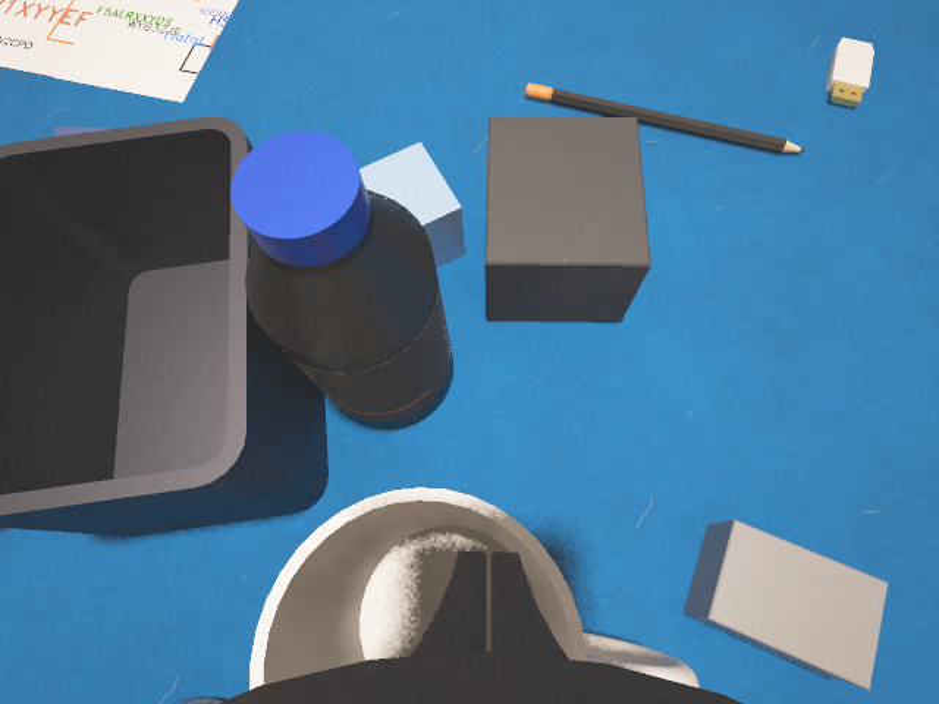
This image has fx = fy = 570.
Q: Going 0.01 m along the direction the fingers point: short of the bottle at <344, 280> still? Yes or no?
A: Yes.
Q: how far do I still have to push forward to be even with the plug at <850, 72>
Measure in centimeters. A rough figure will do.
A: Approx. 20 cm.
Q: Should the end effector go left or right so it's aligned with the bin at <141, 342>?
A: Left.
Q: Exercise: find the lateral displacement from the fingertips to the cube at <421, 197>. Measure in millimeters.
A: Left 29 mm.
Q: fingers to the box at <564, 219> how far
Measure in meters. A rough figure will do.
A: Approx. 0.14 m.
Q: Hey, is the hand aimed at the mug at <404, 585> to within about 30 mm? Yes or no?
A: No.
